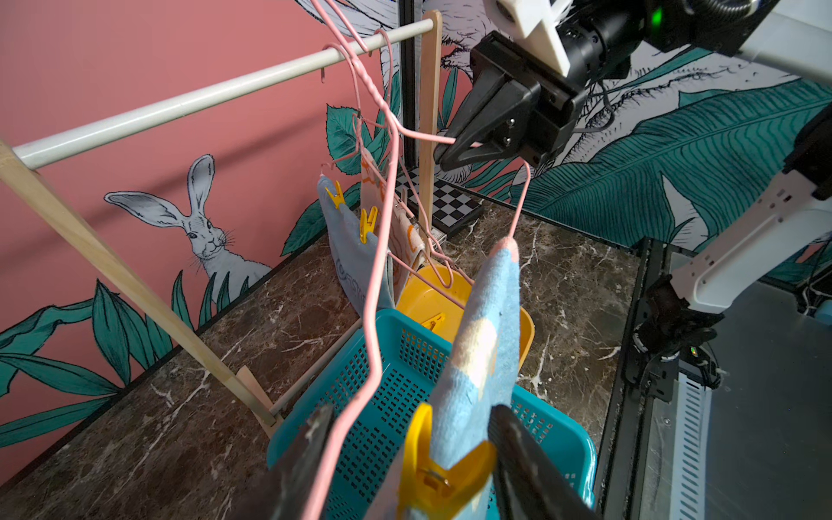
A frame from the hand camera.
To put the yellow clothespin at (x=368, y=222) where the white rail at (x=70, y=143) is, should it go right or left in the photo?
left
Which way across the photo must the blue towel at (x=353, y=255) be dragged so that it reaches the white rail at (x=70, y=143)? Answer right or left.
left
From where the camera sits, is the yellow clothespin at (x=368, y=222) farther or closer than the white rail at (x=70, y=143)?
farther
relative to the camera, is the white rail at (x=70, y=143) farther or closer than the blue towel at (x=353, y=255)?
closer
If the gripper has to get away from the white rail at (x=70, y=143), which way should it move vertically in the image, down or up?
down
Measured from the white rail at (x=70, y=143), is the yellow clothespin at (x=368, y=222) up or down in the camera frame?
down
